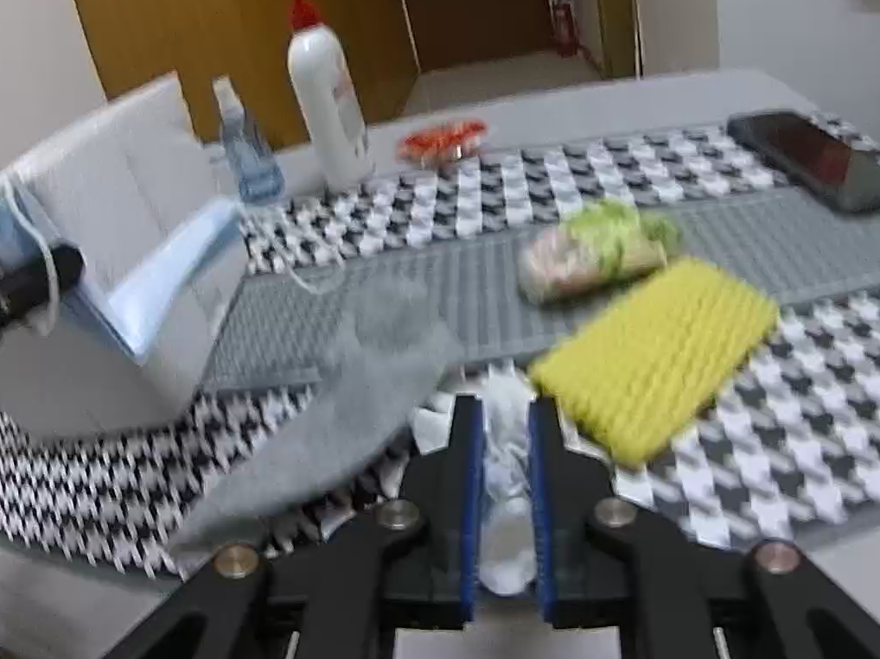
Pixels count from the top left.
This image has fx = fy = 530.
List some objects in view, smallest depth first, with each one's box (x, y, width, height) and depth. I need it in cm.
yellow textured cloth: [530, 258, 248, 209], 21.7 cm
gray sock: [167, 281, 295, 281], 24.7 cm
green plastic snack package: [518, 199, 163, 105], 27.6 cm
red snack packet: [398, 118, 90, 49], 45.3 cm

